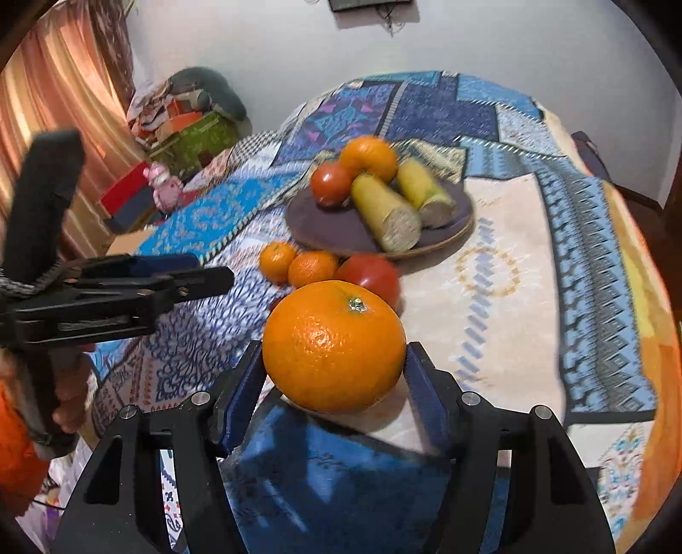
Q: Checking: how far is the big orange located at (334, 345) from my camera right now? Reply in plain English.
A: Close to 9.6 cm.
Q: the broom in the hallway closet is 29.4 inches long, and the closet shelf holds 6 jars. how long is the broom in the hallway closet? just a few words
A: 29.4 inches long
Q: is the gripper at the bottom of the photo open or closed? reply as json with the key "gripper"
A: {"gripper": "open"}
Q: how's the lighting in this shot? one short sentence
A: the scene is lit well enough to see everything clearly.
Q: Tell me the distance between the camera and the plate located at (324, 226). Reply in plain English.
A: About 25.6 cm.
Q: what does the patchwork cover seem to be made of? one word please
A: fabric
